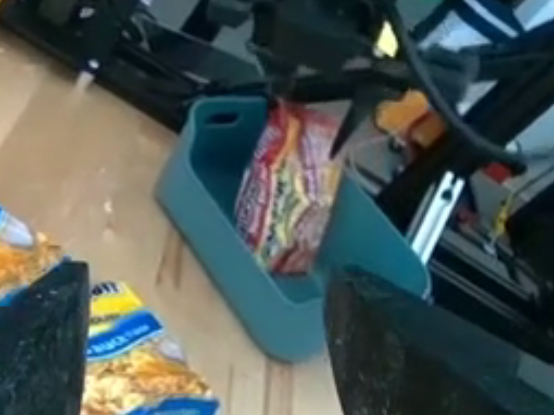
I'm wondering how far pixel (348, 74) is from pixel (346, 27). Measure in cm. About 5.5 centimeters.
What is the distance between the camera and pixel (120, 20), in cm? About 60.8 centimeters.
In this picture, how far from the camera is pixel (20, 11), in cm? About 57.3 centimeters.
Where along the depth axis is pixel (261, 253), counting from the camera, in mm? About 507 millimeters.
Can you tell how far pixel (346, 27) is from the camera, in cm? About 42.8 centimeters.
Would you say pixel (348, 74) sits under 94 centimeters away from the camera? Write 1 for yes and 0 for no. 1
